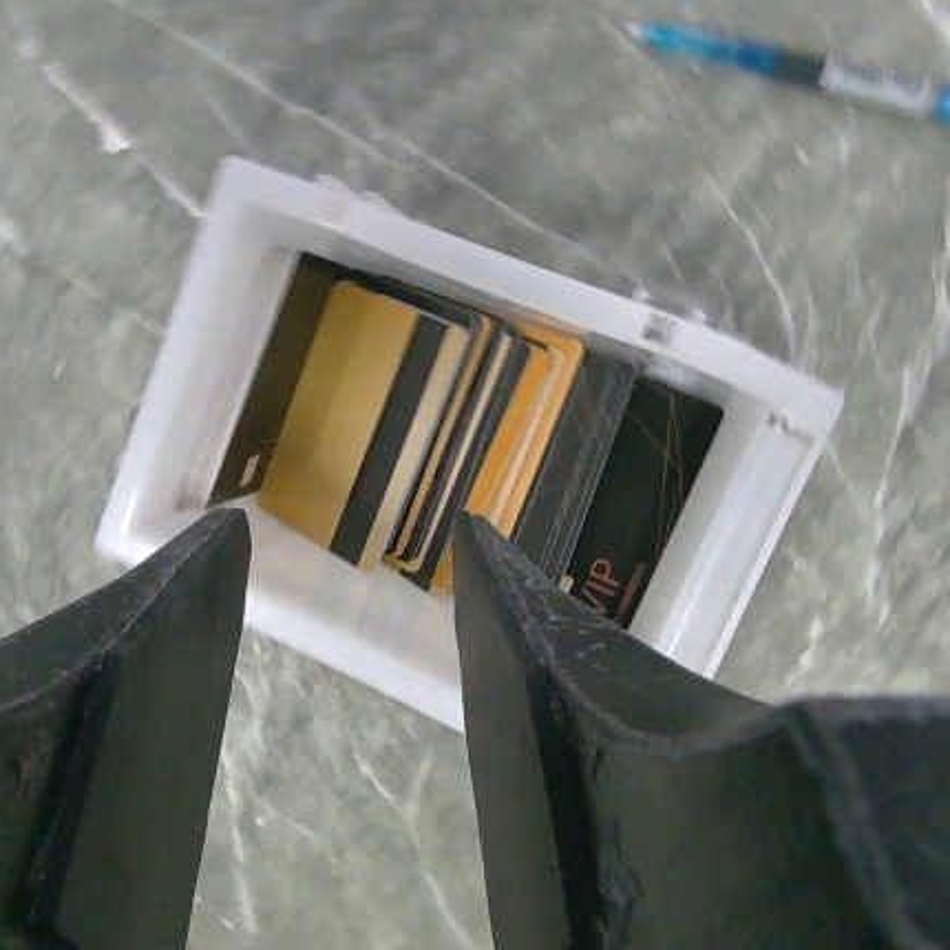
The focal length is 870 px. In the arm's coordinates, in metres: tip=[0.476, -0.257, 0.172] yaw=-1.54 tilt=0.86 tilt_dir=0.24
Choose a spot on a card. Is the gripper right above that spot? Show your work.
Card: pixel (666, 431)
Where the gripper would land: (493, 469)
Gap right in the picture ~ 0.053 m
Gap up in the picture ~ 0.012 m
Picture right, in the arm's axes = (cos(yaw), sin(yaw)) = (cos(-1.54), sin(-1.54)) = (0.031, -1.000)
Picture up, in the arm's axes = (-sin(yaw), cos(yaw)) = (1.000, 0.031)
Move = gap right * picture right + gap up * picture up = 0.053 * (0.031, -1.000) + 0.012 * (1.000, 0.031) = (0.014, -0.053) m
Target = tip + move = (0.476, -0.257) + (0.014, -0.053) = (0.490, -0.310) m
Length of the move = sqrt(0.014**2 + (-0.053)**2) = 0.055 m
Lined up (within 0.02 m)? 0.055 >= 0.02, so no
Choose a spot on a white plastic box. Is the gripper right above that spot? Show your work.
White plastic box: pixel (367, 624)
Where the gripper would land: (493, 469)
Gap right in the picture ~ -0.031 m
Gap up in the picture ~ -0.042 m
Picture right, in the arm's axes = (cos(yaw), sin(yaw)) = (cos(-1.54), sin(-1.54)) = (0.031, -1.000)
Picture up, in the arm's axes = (-sin(yaw), cos(yaw)) = (1.000, 0.031)
Move = gap right * picture right + gap up * picture up = -0.031 * (0.031, -1.000) + (-0.042) * (1.000, 0.031) = (-0.043, 0.030) m
Target = tip + move = (0.476, -0.257) + (-0.043, 0.030) = (0.433, -0.227) m
Length of the move = sqrt((-0.043)**2 + 0.030**2) = 0.052 m
Lined up (within 0.02 m)? 0.052 >= 0.02, so no
